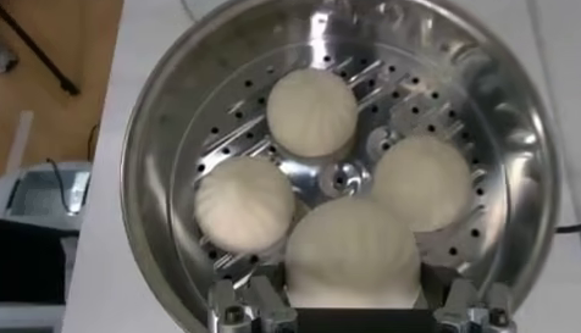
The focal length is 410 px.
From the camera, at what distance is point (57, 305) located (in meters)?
0.968

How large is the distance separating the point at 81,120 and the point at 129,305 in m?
1.154

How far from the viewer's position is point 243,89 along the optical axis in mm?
378

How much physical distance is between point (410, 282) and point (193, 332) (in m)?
0.128

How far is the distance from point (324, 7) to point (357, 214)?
204 mm

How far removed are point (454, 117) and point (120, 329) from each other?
1.349 ft

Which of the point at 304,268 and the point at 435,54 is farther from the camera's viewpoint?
the point at 435,54

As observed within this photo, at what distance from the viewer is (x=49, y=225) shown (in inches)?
42.56

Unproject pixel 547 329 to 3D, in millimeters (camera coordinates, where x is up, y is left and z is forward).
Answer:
(-177, -278, 403)

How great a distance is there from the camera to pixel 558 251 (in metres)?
0.431

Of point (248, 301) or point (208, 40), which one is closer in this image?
point (248, 301)

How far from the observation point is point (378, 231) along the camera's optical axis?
0.729ft

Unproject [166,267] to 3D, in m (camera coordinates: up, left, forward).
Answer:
(-0.069, 0.084, 0.284)

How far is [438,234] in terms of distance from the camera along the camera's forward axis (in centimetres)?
31.2

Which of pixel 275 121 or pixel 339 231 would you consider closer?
pixel 339 231

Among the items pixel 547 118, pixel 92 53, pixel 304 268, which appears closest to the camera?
pixel 304 268

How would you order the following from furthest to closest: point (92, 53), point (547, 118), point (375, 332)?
point (92, 53), point (547, 118), point (375, 332)

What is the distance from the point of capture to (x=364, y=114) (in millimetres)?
355

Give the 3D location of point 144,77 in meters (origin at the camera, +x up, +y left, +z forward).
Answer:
(0.121, 0.198, 0.581)

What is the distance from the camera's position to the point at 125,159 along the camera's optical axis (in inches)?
11.15

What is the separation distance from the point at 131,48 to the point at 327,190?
0.413m

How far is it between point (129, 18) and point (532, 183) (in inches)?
22.90

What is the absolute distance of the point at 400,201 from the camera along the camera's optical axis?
30.0 centimetres
